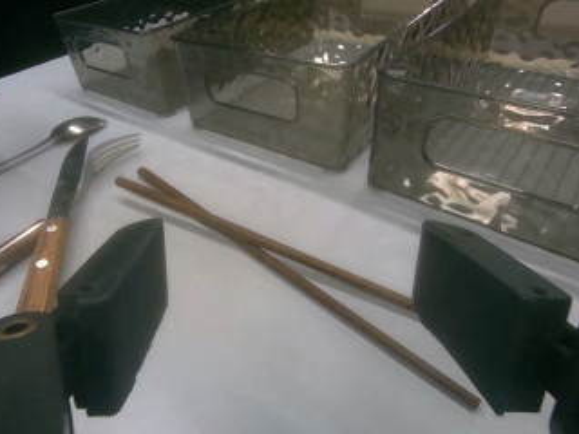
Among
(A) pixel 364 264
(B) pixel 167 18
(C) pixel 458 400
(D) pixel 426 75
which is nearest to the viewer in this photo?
(C) pixel 458 400

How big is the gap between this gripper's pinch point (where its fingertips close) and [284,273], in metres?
0.098

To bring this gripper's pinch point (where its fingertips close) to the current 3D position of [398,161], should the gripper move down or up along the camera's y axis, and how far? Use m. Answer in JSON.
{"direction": "up", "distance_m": 0.042}

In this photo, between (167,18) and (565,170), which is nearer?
(565,170)

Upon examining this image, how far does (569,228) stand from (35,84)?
1.717 feet

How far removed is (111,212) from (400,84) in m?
0.196

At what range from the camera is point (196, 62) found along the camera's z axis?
0.291 meters

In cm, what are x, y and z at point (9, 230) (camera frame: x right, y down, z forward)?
(-18.6, 0.9, 24.4)

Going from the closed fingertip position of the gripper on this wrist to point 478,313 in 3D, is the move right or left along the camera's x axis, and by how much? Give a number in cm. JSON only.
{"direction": "right", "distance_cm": 3.8}

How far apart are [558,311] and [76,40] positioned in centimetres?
43.9

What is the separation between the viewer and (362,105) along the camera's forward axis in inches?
10.55

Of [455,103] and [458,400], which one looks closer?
[458,400]

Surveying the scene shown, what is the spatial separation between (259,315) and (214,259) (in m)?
0.047

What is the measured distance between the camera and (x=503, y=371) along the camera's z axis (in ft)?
0.242

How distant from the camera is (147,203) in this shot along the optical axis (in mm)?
261

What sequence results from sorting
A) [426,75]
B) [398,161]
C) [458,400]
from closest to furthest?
[458,400] < [398,161] < [426,75]

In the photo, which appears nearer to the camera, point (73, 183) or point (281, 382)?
point (281, 382)

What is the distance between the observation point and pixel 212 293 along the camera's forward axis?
7.98 inches

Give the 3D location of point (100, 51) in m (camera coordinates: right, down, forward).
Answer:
(-0.180, -0.158, 0.357)

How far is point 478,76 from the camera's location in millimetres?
393

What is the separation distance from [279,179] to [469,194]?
119 mm

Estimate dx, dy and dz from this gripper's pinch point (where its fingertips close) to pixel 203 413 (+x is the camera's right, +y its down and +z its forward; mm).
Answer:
(-34, 71, 44)

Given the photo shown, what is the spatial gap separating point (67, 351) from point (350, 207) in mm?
208

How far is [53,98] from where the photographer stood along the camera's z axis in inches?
15.90

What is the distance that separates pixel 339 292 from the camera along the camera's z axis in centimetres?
20.3

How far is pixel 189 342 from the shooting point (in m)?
0.181

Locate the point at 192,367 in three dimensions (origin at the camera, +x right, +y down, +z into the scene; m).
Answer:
(-0.043, 0.067, 0.171)
